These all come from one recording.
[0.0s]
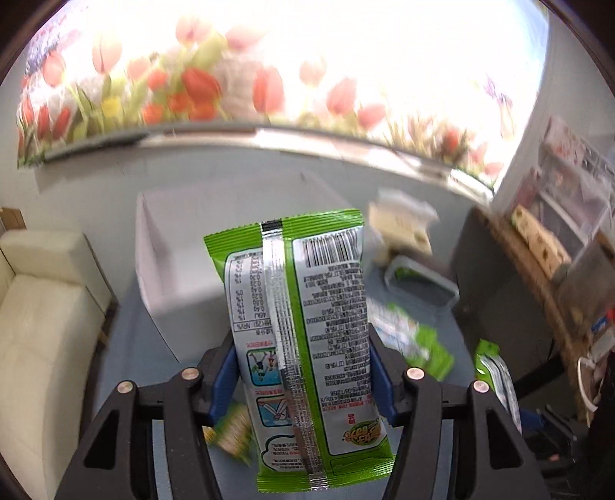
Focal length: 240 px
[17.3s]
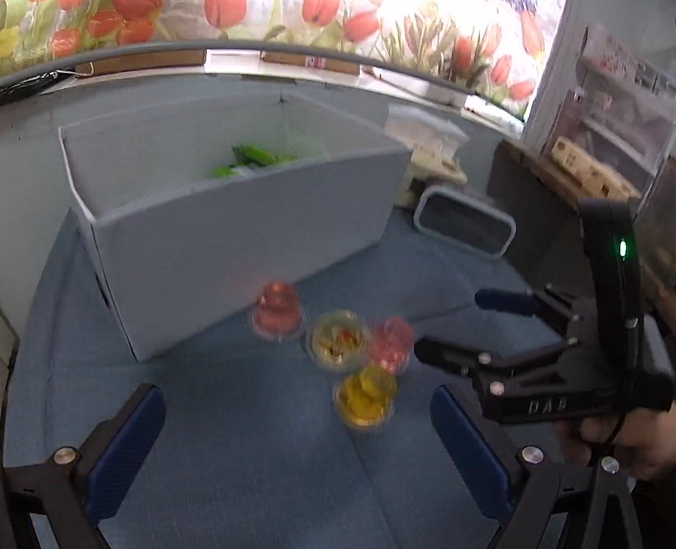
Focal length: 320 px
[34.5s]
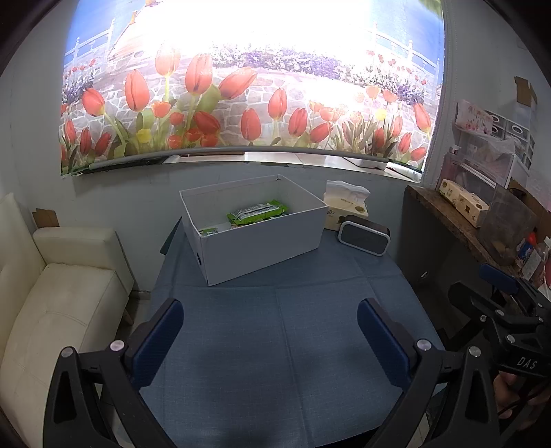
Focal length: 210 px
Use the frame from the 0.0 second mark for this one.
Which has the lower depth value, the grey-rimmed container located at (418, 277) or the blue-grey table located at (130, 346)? The blue-grey table.
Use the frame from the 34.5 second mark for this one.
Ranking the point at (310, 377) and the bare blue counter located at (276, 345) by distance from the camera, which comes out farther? The bare blue counter located at (276, 345).
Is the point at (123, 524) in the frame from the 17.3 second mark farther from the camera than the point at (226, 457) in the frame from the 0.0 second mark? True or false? False.
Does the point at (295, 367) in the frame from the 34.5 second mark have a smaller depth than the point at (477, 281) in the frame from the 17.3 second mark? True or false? True.
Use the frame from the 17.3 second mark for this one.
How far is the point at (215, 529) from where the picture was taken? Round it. About 13 centimeters.
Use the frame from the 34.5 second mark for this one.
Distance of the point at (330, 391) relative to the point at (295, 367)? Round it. About 7 centimeters.
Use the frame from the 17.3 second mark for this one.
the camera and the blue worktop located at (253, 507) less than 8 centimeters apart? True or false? False.
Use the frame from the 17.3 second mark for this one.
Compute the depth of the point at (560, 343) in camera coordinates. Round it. About 15 centimeters.
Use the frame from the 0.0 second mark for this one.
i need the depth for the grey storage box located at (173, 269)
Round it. About 33 centimeters.
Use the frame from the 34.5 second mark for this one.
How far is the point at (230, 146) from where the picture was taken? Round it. About 59 centimeters.
